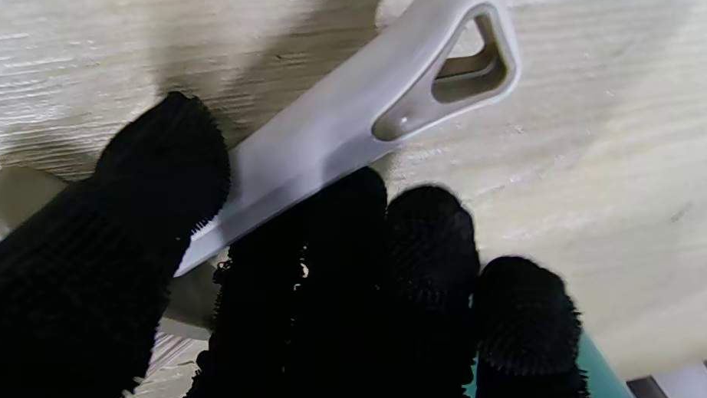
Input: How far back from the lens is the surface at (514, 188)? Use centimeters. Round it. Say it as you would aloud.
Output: Fifteen centimetres.
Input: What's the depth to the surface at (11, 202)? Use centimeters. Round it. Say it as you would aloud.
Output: Nine centimetres.
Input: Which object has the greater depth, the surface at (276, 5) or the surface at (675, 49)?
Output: The surface at (675, 49).
